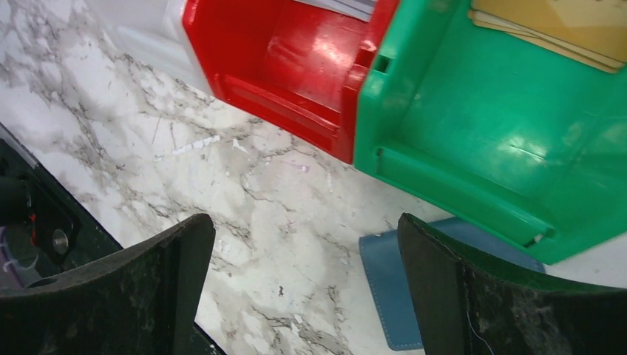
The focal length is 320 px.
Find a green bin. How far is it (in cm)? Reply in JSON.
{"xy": [492, 118], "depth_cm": 19.6}
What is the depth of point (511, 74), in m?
0.190
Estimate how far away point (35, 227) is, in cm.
40.4
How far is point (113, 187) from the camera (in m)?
0.347
